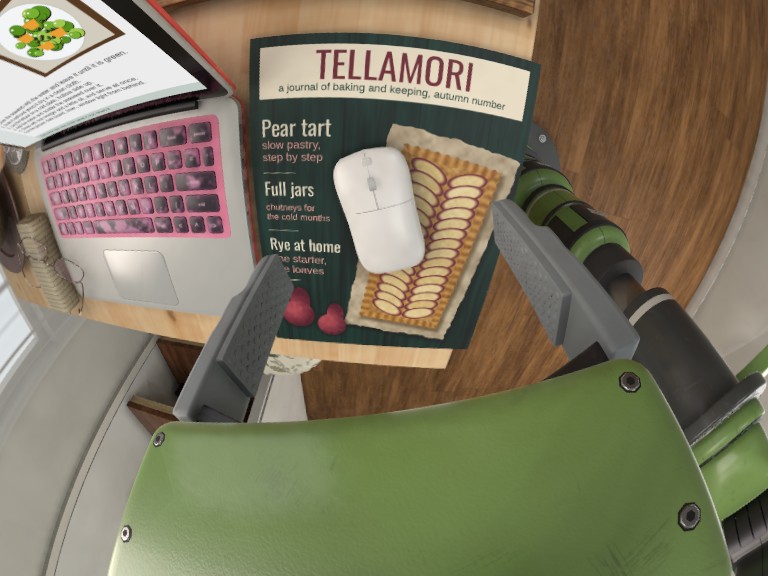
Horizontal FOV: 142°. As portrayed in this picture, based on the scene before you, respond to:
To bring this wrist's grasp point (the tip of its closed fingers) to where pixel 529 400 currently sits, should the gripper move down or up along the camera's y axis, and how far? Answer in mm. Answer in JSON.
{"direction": "down", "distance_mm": 37}

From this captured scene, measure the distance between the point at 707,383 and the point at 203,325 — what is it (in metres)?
0.599

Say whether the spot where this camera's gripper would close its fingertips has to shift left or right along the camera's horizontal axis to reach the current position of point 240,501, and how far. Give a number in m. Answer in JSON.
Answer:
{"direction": "left", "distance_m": 0.024}

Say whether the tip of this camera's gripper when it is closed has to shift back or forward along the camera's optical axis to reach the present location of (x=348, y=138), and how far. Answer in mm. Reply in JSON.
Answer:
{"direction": "forward", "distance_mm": 71}

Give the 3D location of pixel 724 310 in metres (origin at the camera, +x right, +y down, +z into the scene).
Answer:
(1.951, 0.129, 0.989)

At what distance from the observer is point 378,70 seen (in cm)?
18.5

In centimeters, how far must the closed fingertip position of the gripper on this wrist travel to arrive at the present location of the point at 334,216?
12.4

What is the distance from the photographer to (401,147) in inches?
8.66

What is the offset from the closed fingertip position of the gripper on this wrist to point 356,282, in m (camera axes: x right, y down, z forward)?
(-0.027, 0.014, 0.149)

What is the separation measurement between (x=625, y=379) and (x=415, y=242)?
21.6 cm

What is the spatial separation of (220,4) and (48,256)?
401 mm

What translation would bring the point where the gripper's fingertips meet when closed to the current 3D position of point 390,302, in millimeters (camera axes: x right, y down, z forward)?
(6, 34, 163)

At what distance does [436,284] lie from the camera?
295mm

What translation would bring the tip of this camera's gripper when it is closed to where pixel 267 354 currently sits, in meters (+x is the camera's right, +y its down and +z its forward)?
(-0.048, 0.047, -0.027)

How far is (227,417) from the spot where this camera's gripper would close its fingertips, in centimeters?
10.1

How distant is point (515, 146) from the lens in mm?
215

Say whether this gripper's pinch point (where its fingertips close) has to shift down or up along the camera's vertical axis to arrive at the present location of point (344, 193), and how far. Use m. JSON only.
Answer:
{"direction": "up", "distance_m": 0.051}

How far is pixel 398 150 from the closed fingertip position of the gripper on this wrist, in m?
0.115

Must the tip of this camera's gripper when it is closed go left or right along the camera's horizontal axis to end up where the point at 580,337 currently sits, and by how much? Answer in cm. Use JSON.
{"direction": "right", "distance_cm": 5.3}

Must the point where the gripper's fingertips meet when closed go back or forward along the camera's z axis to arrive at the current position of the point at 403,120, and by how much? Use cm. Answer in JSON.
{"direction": "forward", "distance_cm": 6.2}
